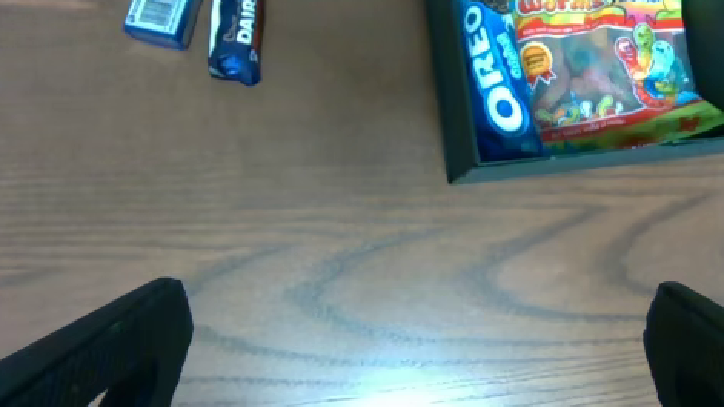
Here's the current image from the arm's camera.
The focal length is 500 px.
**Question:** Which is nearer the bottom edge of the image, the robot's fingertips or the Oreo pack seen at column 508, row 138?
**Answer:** the robot's fingertips

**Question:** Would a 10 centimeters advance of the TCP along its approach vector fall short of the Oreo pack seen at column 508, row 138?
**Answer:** yes

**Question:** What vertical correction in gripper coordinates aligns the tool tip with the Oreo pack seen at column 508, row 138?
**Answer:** down 7.0 centimeters

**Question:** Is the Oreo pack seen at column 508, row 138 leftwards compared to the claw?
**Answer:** no

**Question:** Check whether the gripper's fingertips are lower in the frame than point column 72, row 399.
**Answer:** no

